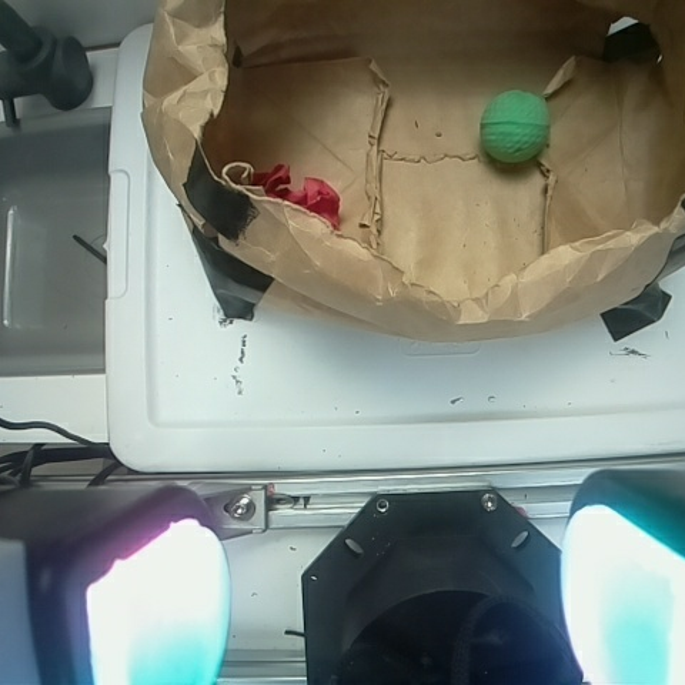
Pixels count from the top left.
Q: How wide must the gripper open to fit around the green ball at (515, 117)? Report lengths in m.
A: Roughly 0.039 m
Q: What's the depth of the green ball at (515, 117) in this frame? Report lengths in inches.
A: Roughly 10.3 in
